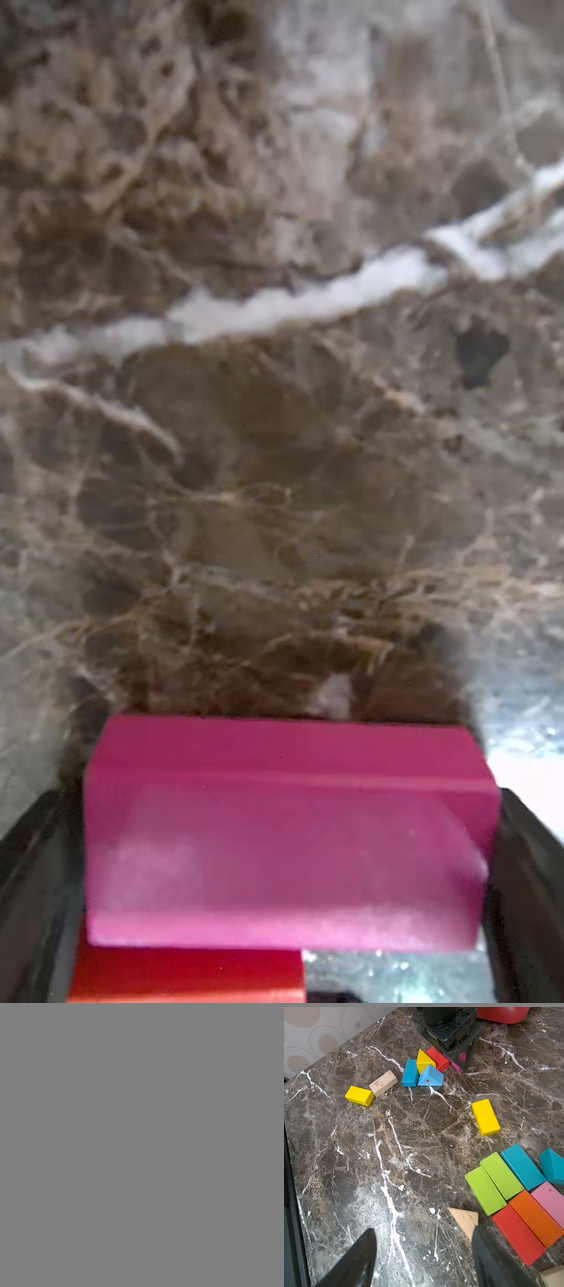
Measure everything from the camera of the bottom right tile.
Physically, the lone yellow brick @ (485, 1117) is about 62 mm in length.
The span of the lone yellow brick @ (485, 1117) from edge to edge is 32 mm.
The distance between the lens and the teal wedge @ (560, 1169) is 201 mm.
Out of the lone yellow brick @ (485, 1117) and the bare wood wedge @ (465, 1220), closest to the camera is the bare wood wedge.
